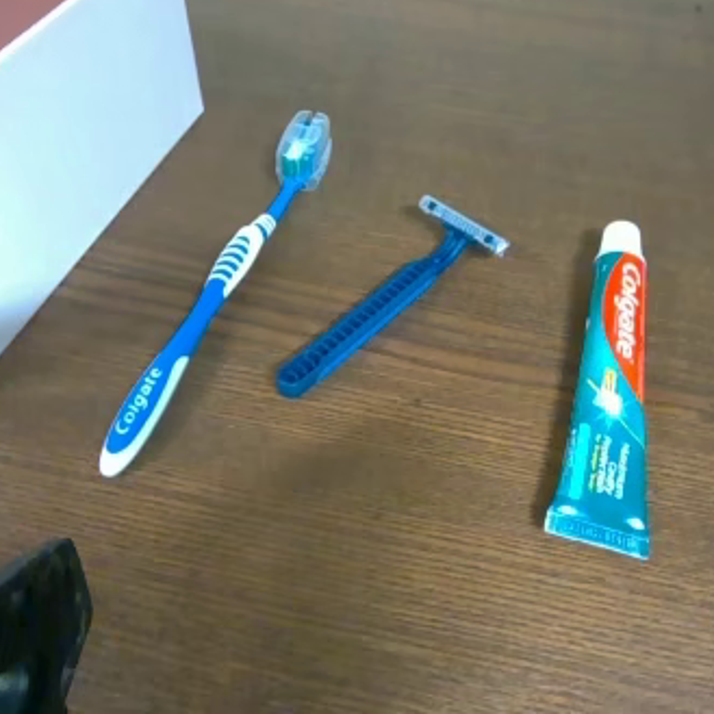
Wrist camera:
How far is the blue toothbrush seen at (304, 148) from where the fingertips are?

Approx. 266 mm

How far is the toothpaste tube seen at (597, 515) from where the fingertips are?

Approx. 150 mm

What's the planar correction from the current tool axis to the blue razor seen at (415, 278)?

6 mm to the left, 37 mm down

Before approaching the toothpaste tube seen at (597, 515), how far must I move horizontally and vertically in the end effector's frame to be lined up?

56 mm to the right, 83 mm down

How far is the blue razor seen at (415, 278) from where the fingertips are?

Approx. 210 mm

